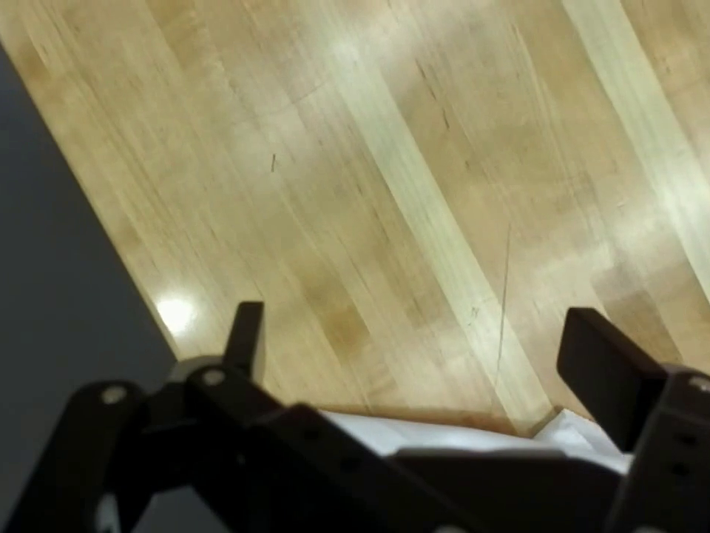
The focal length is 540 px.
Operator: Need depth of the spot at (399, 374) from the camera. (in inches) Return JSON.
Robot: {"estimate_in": 13.7}
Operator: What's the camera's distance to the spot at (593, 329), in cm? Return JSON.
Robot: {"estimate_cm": 14.7}
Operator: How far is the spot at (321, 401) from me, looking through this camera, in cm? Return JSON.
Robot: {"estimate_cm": 35.4}
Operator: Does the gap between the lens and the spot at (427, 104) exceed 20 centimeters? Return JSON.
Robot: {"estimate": true}
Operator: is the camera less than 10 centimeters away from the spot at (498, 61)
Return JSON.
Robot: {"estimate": false}
